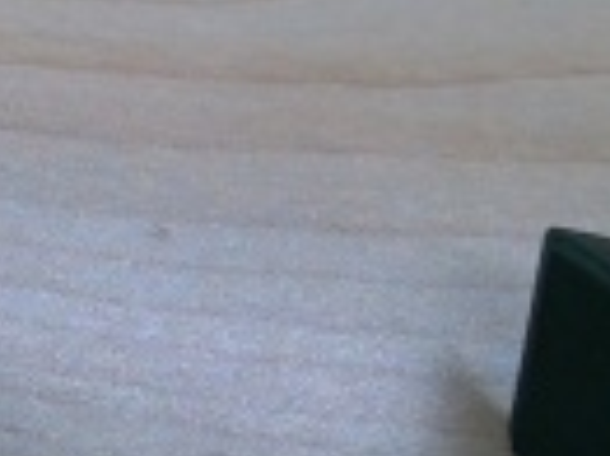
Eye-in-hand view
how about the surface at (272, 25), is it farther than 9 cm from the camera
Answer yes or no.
yes

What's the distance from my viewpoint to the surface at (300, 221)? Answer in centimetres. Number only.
11.6

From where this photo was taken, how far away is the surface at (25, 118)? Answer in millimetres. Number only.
116

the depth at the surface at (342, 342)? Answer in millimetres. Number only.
109

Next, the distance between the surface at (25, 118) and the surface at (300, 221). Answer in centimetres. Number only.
3.4

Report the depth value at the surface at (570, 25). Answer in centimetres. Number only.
13.8

